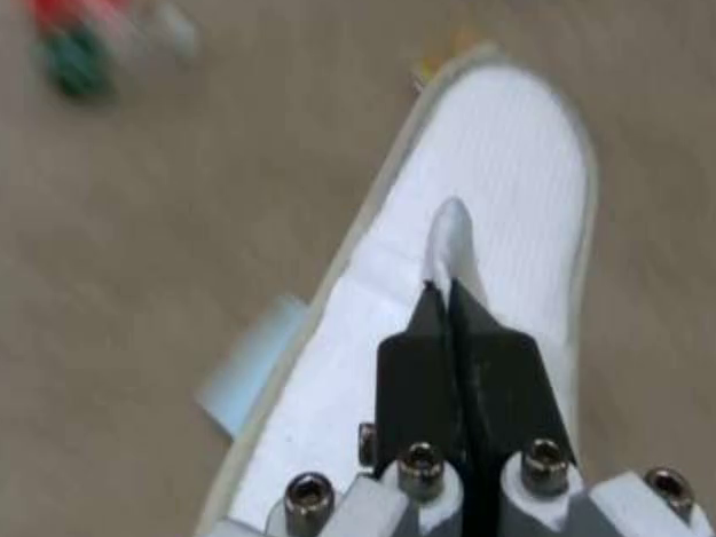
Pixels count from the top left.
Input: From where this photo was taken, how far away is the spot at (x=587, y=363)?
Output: 0.348 meters
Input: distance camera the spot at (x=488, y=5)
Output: 0.625 meters
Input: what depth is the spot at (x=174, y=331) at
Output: 0.400 meters
